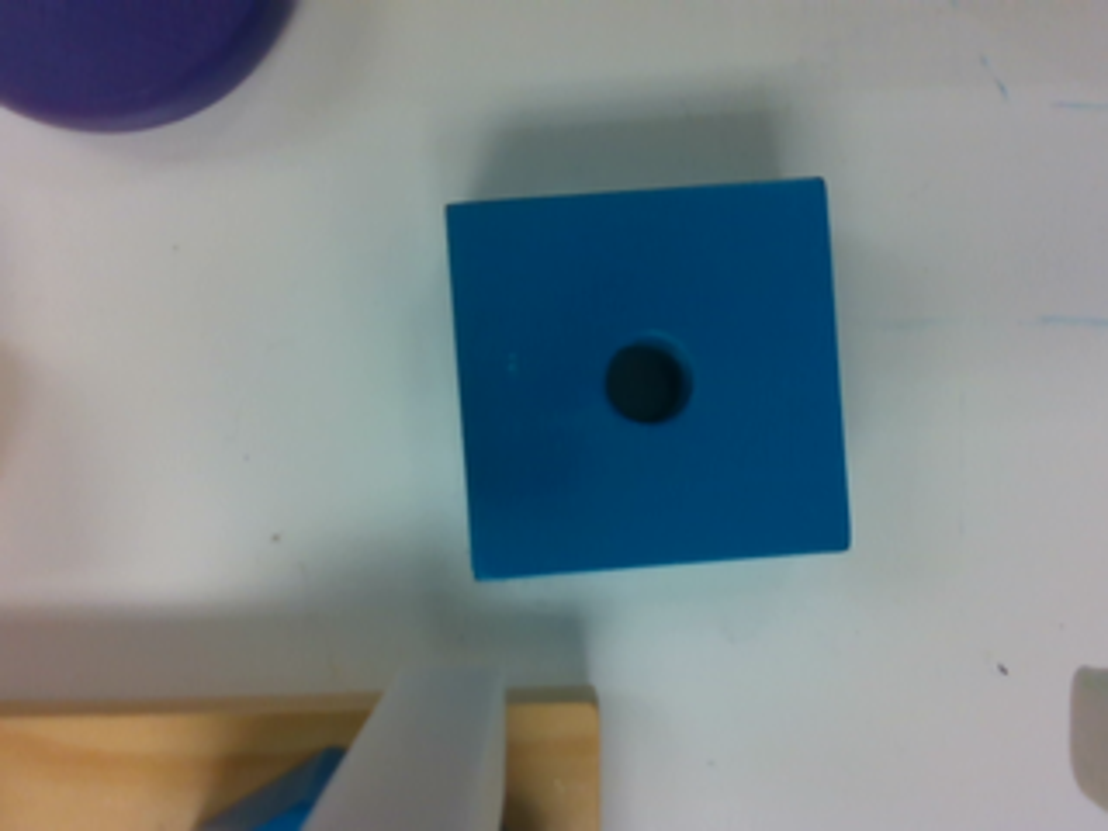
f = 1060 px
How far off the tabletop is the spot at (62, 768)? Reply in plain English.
Relative to the tabletop, the height of the spot at (62, 768) is 1.6 cm.

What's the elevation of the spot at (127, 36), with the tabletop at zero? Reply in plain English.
The spot at (127, 36) is 1.6 cm above the tabletop.

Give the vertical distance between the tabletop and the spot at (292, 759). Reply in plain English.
The spot at (292, 759) is 1.8 cm above the tabletop.

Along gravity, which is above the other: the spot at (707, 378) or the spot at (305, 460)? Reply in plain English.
The one that's higher is the spot at (707, 378).

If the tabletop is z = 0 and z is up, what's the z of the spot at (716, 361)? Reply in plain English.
The spot at (716, 361) is 2.9 cm above the tabletop.

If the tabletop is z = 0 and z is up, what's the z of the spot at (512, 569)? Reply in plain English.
The spot at (512, 569) is 2.8 cm above the tabletop.

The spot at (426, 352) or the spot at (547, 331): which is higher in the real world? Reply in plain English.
The one that's higher is the spot at (547, 331).

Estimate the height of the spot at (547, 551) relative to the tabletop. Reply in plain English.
Measured up from the tabletop, the spot at (547, 551) is at 2.9 cm.

